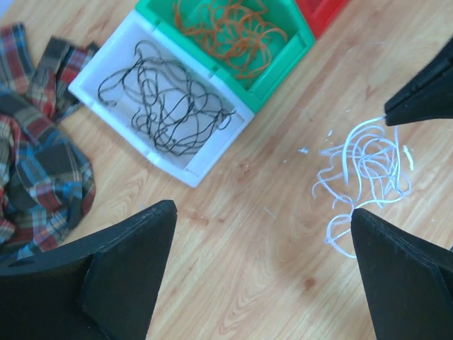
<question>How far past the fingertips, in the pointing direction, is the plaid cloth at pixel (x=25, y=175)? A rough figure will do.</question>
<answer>168 millimetres</answer>
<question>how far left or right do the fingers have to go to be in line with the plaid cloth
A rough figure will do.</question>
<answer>left by 319 millimetres</answer>
